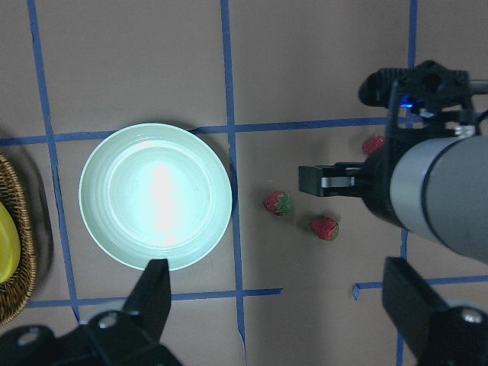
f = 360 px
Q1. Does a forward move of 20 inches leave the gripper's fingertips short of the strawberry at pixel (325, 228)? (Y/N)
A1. N

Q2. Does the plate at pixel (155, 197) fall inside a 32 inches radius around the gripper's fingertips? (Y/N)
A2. Y

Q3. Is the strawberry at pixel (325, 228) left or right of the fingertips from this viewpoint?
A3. right

